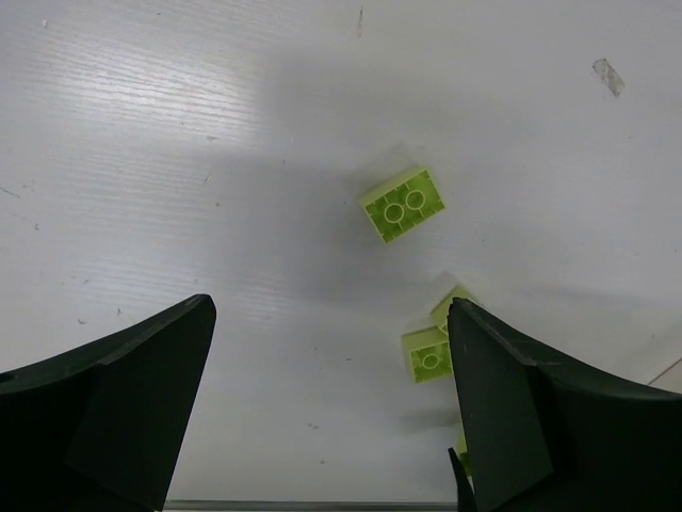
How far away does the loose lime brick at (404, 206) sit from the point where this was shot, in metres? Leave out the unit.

0.269

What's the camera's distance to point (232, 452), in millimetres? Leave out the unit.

338

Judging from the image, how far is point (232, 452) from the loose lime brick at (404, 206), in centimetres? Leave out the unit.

24.0

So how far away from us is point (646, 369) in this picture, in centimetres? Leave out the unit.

37.7

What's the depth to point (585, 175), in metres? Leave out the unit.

0.302

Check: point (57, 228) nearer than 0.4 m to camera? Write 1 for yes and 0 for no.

1

